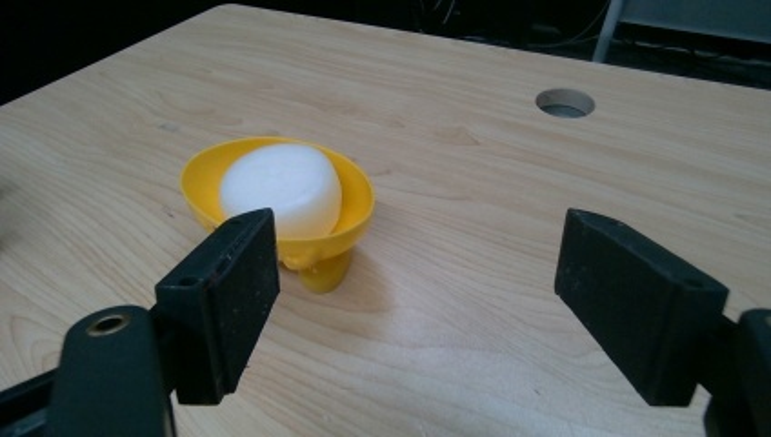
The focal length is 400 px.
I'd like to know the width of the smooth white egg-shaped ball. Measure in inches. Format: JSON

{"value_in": 2.5}

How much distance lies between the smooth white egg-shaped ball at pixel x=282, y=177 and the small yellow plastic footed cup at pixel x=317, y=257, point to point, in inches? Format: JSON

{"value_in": 1.9}

